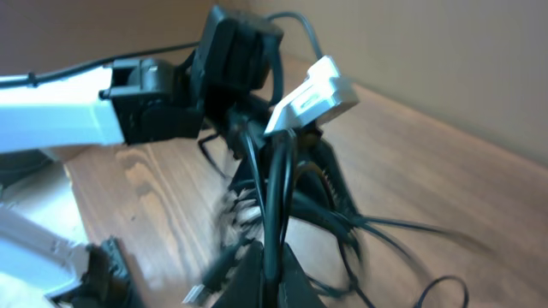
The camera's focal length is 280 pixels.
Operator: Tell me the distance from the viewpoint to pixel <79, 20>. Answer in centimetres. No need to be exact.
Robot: 72 cm
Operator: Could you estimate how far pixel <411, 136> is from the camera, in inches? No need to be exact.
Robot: 25 in
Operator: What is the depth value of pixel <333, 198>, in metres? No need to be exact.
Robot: 0.25 m
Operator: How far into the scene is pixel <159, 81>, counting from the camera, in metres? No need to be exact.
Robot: 0.24 m
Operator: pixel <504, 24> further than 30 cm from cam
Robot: yes
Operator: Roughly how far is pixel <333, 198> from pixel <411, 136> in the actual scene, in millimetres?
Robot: 478 mm
